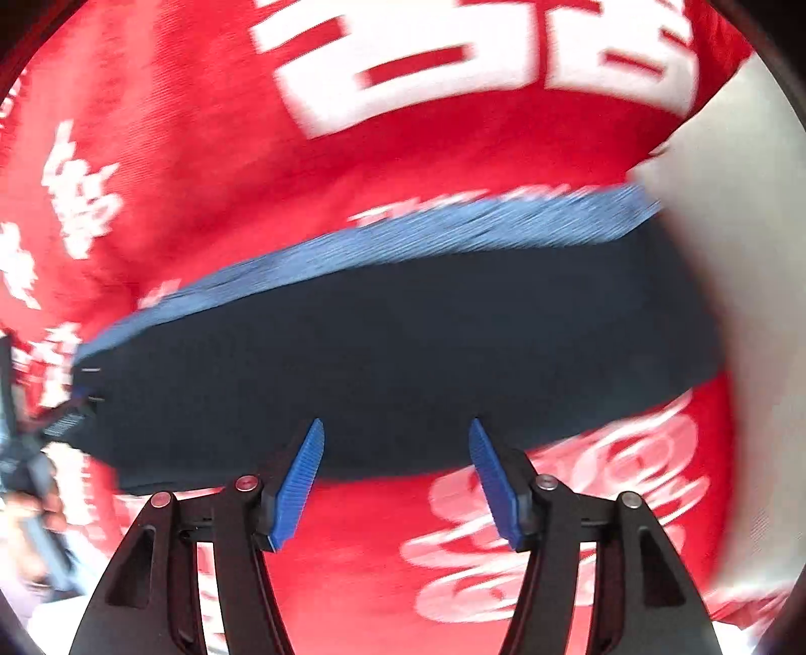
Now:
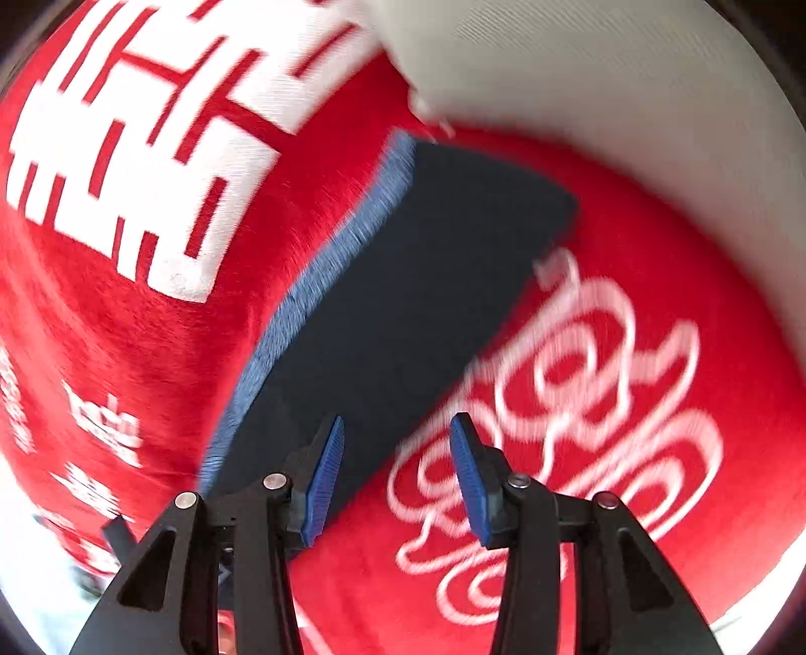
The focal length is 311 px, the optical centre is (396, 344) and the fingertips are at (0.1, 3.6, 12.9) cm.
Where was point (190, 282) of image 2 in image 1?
[329, 106]
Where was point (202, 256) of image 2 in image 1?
[371, 95]
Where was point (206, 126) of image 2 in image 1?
[514, 3]
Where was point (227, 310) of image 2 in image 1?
[331, 158]
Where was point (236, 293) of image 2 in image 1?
[352, 150]
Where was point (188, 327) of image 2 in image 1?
[273, 147]
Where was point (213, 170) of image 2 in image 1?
[476, 38]
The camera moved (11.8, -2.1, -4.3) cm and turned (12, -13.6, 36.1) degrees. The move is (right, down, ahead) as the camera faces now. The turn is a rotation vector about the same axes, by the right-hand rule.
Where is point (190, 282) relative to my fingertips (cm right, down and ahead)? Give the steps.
In image 1: (329, 106)
Lens distortion: too large to triangulate
Depth: about 24.4 cm
Right of the camera: about -19.6 cm
Down from the camera: about -5.8 cm
Offset = (right, down, depth) - fingertips = (-19.6, -5.8, 24.4) - (0.1, 3.6, 12.9) = (-19.7, -9.4, 11.5) cm
Would the fingertips close on that exact spot? no
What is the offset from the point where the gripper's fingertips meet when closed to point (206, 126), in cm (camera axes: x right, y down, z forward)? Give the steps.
In image 1: (514, 3)
Lens distortion: too large to triangulate
Depth: about 17.0 cm
Right of the camera: about -15.5 cm
Down from the camera: about -17.8 cm
Offset = (right, down, depth) - fingertips = (-15.5, -17.8, 17.0) - (0.1, 3.6, 12.9) = (-15.6, -21.4, 4.1) cm
Would the fingertips close on that exact spot? no
